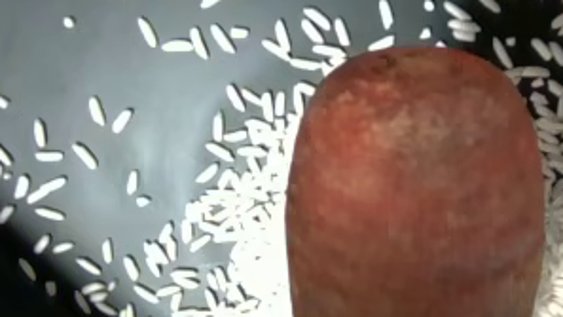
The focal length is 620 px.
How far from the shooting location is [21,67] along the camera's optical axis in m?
0.16

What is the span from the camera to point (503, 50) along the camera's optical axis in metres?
0.13

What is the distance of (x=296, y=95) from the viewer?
0.14 m

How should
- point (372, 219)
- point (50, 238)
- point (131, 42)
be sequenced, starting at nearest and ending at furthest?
point (372, 219), point (131, 42), point (50, 238)

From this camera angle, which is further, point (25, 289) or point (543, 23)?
point (25, 289)

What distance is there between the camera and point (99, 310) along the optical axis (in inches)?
6.90

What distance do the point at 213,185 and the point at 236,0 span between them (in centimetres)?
4.4

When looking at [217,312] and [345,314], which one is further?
[217,312]

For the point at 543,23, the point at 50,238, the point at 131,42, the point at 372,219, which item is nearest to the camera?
the point at 372,219

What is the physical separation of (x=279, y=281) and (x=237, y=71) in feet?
0.18

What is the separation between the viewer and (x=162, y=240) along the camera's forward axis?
0.16 meters

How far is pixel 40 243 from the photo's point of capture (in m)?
0.17

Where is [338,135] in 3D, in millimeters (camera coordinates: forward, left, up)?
(67, -6, 2)

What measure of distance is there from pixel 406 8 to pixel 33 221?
4.28 inches

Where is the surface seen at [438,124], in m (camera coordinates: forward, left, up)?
(0.063, -0.016, 0.004)

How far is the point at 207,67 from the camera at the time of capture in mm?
147

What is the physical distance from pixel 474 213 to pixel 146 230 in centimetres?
11.6

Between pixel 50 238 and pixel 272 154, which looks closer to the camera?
pixel 272 154

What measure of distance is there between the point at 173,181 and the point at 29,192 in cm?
3.8

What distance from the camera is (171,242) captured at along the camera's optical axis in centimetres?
16.4

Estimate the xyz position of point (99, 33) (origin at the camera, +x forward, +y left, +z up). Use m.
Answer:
(0.150, 0.040, 0.028)

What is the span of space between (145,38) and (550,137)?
0.314 ft

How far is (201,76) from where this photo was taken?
0.486ft
